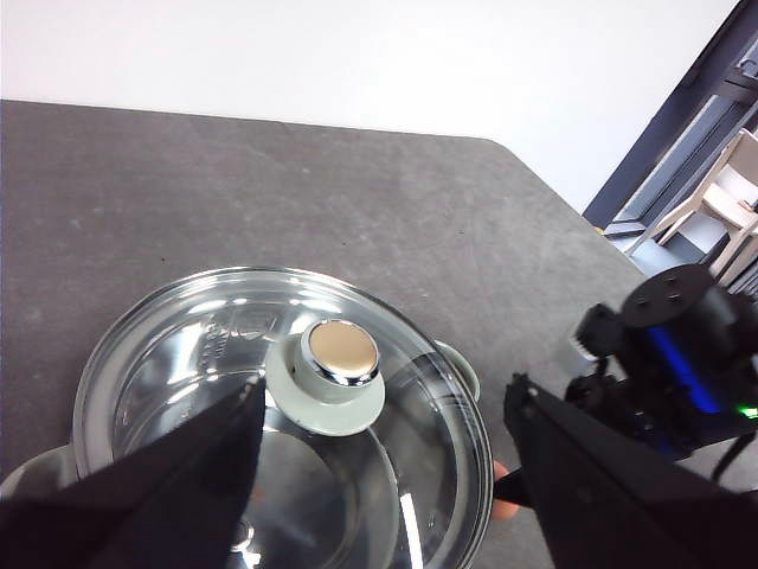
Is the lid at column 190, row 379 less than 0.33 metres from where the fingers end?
Yes.
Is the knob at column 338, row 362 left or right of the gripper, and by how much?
Left by 0.027 metres.
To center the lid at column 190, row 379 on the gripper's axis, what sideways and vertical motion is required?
Left by 0.126 metres, down by 0.104 metres.
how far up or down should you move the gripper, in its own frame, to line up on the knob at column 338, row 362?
Down by 0.063 metres.
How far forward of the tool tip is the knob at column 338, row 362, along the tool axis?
Around 0.140 metres.
